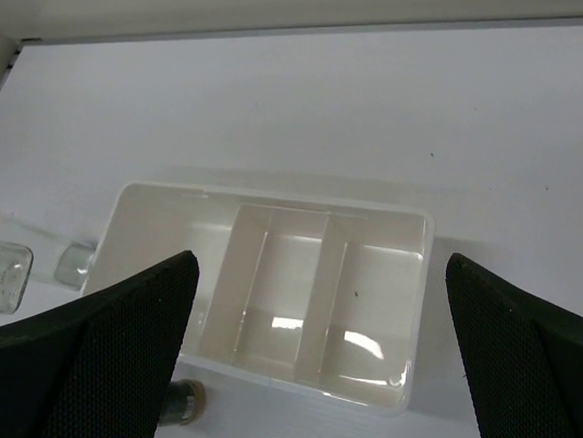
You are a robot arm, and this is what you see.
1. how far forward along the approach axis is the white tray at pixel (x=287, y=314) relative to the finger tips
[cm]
10.0 cm
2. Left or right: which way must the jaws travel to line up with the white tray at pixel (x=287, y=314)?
left
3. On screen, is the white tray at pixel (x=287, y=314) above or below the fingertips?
below
